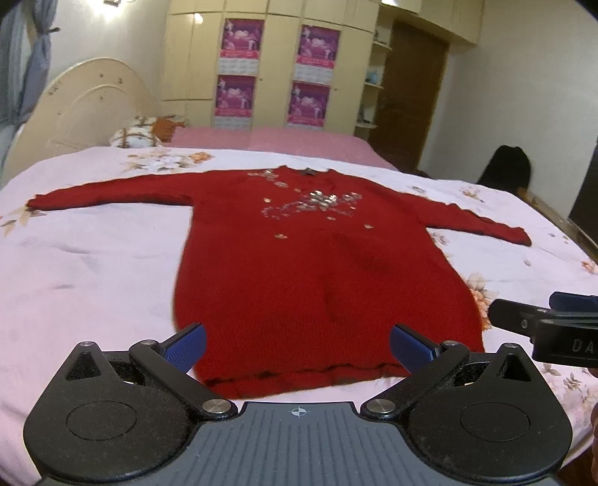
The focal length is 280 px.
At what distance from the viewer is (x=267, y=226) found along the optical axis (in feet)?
1.520

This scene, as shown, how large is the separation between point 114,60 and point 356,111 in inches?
94.44

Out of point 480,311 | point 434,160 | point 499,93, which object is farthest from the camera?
point 434,160

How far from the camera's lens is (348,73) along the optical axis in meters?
2.415

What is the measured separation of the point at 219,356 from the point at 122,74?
2.205 m

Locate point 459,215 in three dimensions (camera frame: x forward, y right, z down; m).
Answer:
(0.643, 0.412, -0.123)

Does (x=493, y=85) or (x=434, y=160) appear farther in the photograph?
(x=434, y=160)

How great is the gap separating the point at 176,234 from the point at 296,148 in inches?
56.70

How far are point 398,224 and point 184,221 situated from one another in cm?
40.1

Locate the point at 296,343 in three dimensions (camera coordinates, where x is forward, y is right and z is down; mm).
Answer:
(283, -4, 83)

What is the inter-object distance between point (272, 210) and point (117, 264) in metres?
0.286

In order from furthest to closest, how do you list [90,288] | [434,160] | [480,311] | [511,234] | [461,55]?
[434,160]
[461,55]
[511,234]
[480,311]
[90,288]

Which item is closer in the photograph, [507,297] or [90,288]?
[90,288]

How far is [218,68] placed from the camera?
2.228 metres

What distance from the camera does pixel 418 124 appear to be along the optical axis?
327.6cm

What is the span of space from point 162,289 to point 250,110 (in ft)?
9.102

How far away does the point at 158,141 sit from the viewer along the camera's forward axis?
1.452 meters

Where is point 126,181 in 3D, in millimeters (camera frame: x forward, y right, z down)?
(523, -384, -181)

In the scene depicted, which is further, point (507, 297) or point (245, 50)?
point (245, 50)

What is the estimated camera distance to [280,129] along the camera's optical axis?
213.8 cm

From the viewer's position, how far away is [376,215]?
1.838ft

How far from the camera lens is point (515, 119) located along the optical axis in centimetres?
191.2

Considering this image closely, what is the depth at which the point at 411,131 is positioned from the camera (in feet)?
10.940
